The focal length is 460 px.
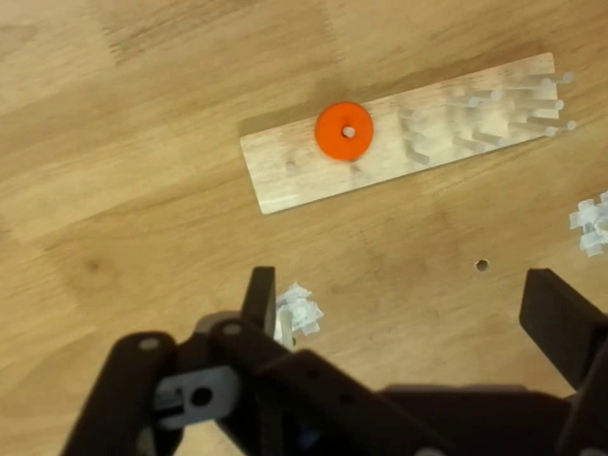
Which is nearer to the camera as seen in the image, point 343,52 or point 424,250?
point 343,52

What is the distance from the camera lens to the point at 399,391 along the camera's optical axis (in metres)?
0.097

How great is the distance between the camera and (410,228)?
13.51 inches

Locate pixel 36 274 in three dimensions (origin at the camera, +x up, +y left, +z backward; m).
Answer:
(-0.032, 0.184, -0.323)

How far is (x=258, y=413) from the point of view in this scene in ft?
0.326

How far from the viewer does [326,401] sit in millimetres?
83

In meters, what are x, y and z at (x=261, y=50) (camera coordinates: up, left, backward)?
(0.113, 0.027, -0.296)

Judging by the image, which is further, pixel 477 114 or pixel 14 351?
pixel 14 351

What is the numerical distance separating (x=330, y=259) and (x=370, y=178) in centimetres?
6.9

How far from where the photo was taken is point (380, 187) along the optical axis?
0.332 meters

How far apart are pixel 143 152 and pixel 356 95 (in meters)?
0.146

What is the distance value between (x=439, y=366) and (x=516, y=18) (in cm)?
26.5

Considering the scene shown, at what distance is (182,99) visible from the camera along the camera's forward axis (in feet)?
0.983

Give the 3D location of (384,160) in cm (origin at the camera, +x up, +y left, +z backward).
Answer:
(4.6, -5.5, -31.3)

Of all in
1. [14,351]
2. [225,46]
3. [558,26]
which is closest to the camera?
[225,46]

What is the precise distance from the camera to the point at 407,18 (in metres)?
0.301

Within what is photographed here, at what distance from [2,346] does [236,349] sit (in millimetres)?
307

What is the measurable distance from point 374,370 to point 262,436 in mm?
292

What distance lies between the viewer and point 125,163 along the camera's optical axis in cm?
30.8

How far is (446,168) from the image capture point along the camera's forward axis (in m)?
0.333

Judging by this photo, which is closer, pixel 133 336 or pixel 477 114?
pixel 133 336

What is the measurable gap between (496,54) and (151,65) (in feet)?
0.747

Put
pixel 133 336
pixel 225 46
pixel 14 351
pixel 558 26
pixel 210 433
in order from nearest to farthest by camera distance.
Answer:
pixel 133 336, pixel 225 46, pixel 558 26, pixel 14 351, pixel 210 433
